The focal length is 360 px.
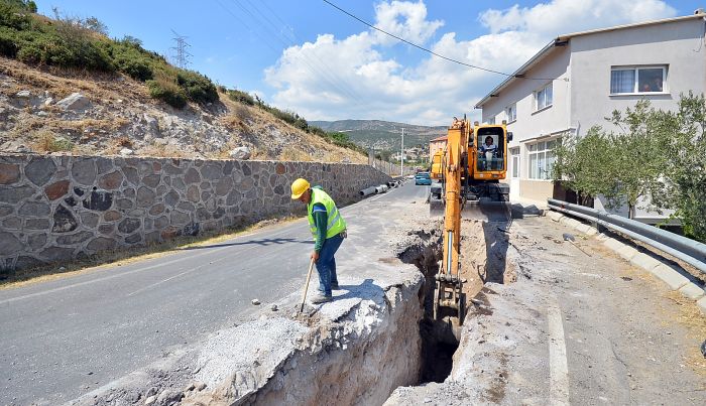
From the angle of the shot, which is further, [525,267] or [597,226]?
[597,226]

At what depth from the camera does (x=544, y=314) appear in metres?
4.73

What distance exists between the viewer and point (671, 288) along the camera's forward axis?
5.43 meters

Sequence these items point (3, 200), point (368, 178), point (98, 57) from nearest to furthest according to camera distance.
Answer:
point (3, 200), point (98, 57), point (368, 178)

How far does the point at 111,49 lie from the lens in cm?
1541

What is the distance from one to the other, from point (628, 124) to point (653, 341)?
415 inches

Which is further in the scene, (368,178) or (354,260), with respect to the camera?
(368,178)

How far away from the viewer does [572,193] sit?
14.1 metres

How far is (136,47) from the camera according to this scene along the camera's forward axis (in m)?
18.3

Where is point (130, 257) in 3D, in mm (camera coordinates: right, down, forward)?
(-4295, 1052, 6941)

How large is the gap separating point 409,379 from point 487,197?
24.9 ft

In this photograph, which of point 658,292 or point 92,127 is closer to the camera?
point 658,292

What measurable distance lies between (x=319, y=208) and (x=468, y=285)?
683cm

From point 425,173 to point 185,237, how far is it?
1222 inches

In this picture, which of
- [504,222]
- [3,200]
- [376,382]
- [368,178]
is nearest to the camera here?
[376,382]

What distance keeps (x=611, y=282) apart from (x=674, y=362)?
259 centimetres

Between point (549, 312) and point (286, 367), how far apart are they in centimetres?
352

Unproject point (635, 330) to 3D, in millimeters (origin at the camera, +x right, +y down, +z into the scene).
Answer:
(3311, 1499, 4207)

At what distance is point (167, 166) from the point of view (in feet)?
27.3

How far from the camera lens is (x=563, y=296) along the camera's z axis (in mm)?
5316

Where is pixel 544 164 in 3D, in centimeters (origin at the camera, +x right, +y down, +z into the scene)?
(899, -180, 1691)

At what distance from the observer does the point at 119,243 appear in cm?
723

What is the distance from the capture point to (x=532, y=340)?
4.07 m
